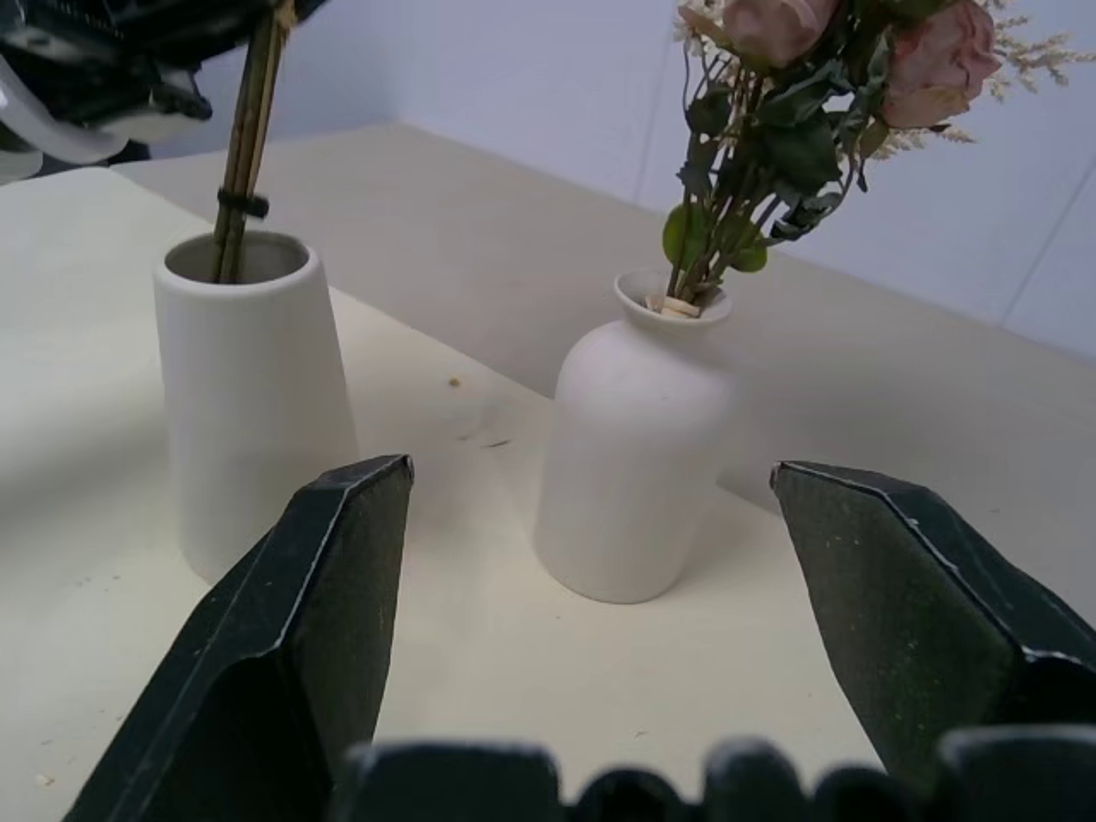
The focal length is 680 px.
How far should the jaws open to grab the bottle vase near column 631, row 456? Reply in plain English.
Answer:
A gripper closing on the bottle vase near column 631, row 456 needs an opening of about 2.8 inches.
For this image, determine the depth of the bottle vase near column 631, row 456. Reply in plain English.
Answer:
The scene depth at the bottle vase near column 631, row 456 is 10.3 inches.
